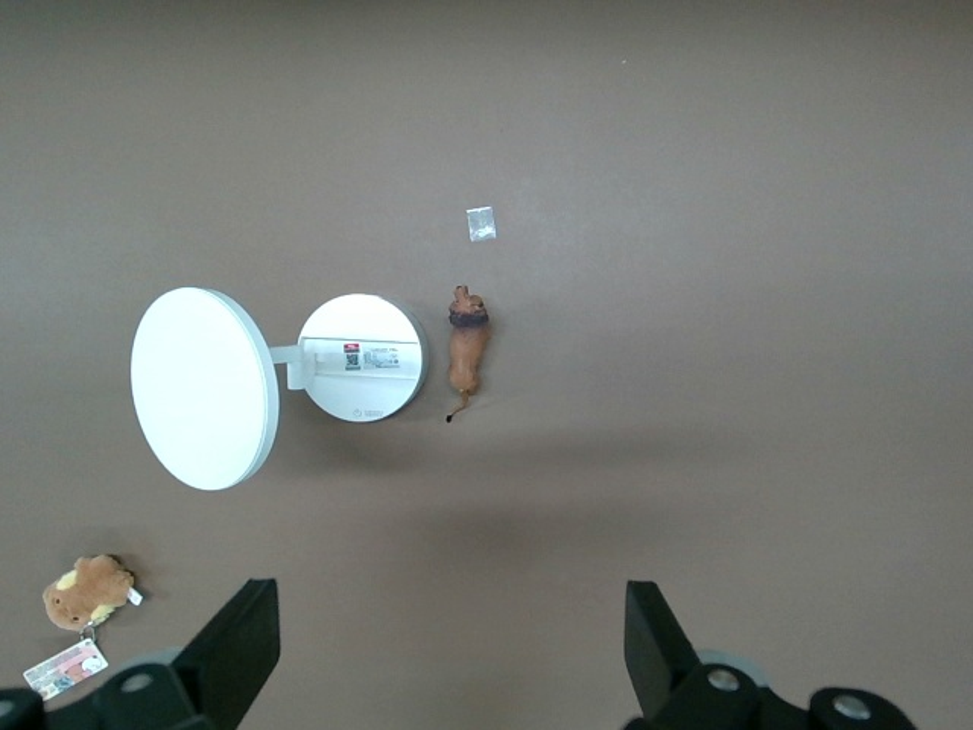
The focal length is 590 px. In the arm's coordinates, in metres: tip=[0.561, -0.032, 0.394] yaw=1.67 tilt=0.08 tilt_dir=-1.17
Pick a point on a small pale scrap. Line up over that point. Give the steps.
Small pale scrap: at (482, 224)
Going straight down, the gripper lands at: (513, 388)
Gap right in the picture ≈ -0.027 m
Gap up in the picture ≈ 0.156 m
Picture right, in the arm's axes = (cos(yaw), sin(yaw)) = (cos(1.67), sin(1.67)) = (-0.099, 0.995)
Picture up, in the arm's axes = (-sin(yaw), cos(yaw)) = (-0.995, -0.099)
Move = gap right × picture right + gap up × picture up = -0.027 × (-0.099, 0.995) + 0.156 × (-0.995, -0.099) = (-0.153, -0.042) m
Target = tip + move = (0.561, -0.032) + (-0.153, -0.042) = (0.408, -0.074) m
Distance to move = √((-0.153)² + (-0.042)²) = 0.159 m
Lined up to begin with (within 0.02 m)? 0.159 ≥ 0.02, so no
